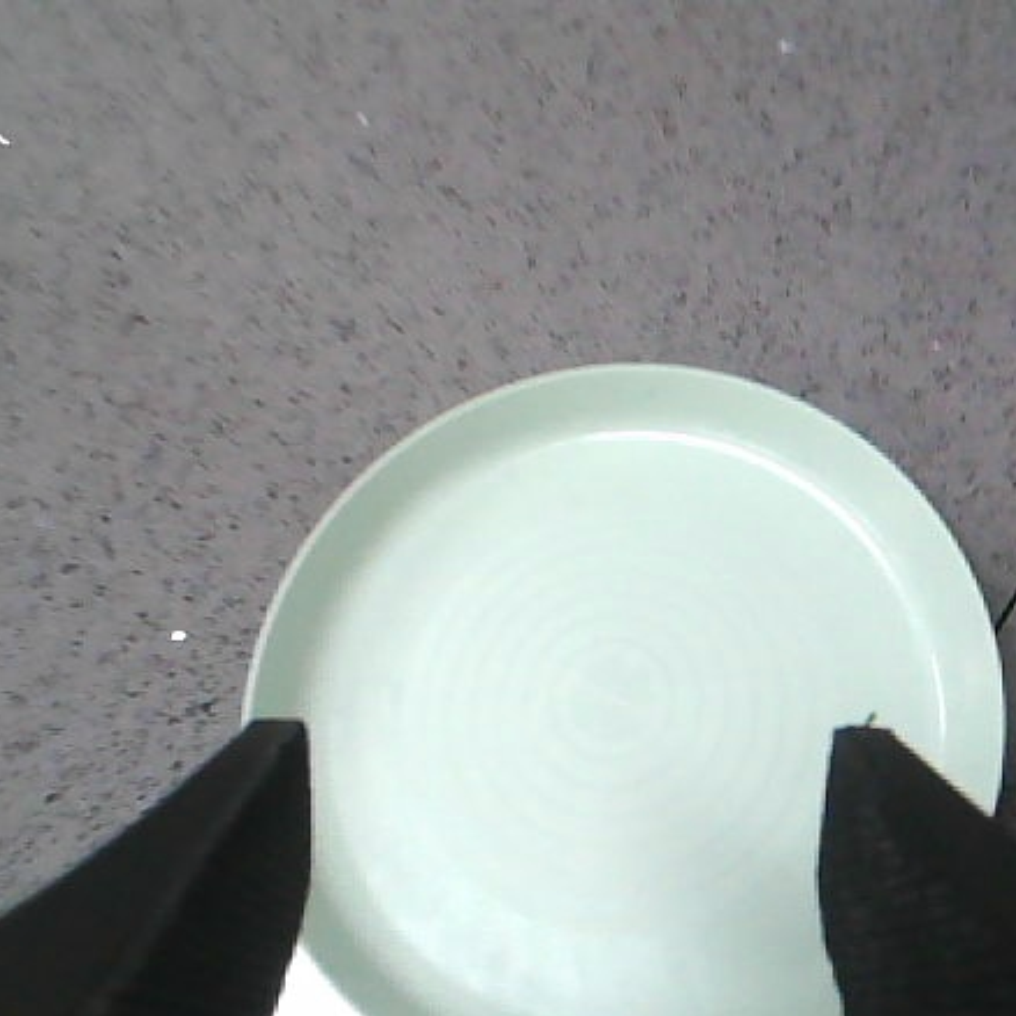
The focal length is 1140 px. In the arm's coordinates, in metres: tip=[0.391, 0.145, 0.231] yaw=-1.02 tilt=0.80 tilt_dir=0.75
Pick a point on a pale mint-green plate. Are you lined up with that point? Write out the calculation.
Pale mint-green plate: at (578, 636)
Going straight down, the gripper lands at: (700, 928)
Offset right in the picture: about -0.031 m
Offset up in the picture: about 0.076 m
Picture right, in the arm's axes = (cos(yaw), sin(yaw)) = (cos(-1.02), sin(-1.02)) = (0.523, -0.852)
Picture up, in the arm's axes = (-sin(yaw), cos(yaw)) = (0.852, 0.523)
Move = offset right * picture right + offset up * picture up = -0.031 * (0.523, -0.852) + 0.076 * (0.852, 0.523) = (0.049, 0.066) m
New position = tip + move = (0.391, 0.145) + (0.049, 0.066) = (0.440, 0.211) m
Length of the move = sqrt(0.049^2 + 0.066^2) = 0.082 m
Lined up (within 0.02 m)? 0.082 >= 0.02, so no
